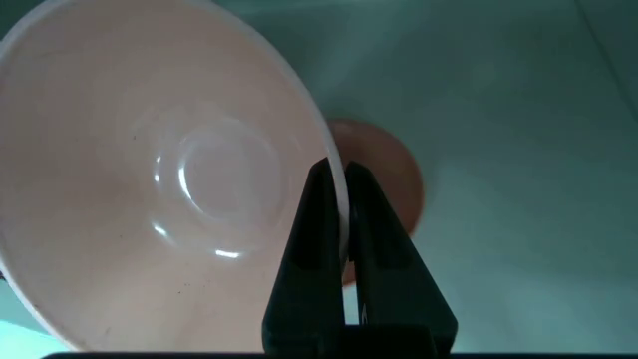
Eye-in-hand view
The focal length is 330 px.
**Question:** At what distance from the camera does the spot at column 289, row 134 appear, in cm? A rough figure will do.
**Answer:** 14 centimeters

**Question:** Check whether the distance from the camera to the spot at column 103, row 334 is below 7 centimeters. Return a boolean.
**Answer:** false

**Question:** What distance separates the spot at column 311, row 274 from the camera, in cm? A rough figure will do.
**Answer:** 8 centimeters

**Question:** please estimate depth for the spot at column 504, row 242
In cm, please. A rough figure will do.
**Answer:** 20 centimeters

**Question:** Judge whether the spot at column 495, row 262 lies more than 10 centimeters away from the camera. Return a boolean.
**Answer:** true

